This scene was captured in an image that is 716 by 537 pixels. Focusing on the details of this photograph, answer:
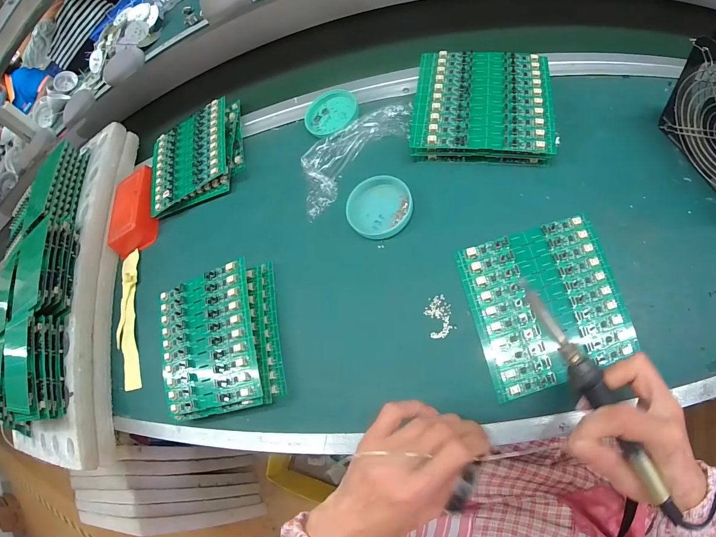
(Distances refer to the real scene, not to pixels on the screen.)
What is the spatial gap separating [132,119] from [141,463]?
2.504ft

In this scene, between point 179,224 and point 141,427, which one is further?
point 179,224

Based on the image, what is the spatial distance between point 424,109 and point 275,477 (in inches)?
38.41

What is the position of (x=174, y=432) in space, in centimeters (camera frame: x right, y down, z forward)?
(-22.9, 18.9, 37.2)

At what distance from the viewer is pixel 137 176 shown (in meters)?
0.477

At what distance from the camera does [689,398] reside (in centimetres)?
20.9

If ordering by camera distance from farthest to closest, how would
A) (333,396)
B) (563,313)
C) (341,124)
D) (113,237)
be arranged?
1. (113,237)
2. (341,124)
3. (333,396)
4. (563,313)

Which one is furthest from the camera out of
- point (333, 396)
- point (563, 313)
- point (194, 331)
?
point (194, 331)

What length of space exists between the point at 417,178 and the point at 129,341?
1.419 ft

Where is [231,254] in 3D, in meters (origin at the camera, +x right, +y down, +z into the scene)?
(-0.148, -0.017, 0.414)

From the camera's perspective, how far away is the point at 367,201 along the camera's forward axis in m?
0.372

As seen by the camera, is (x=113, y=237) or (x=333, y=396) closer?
(x=333, y=396)

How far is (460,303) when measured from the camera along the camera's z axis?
0.310m

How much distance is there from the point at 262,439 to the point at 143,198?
1.222 feet

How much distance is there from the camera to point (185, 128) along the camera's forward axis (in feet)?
1.551

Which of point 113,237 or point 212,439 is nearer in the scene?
point 212,439

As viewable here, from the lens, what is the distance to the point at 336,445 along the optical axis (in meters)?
0.309

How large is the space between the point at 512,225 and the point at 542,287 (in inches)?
2.56

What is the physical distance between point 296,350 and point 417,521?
203mm

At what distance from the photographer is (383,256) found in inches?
13.75

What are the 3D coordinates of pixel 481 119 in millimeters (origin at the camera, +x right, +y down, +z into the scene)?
(116, -148, 327)

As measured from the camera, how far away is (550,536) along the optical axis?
28.2 centimetres

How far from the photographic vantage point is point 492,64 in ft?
1.130
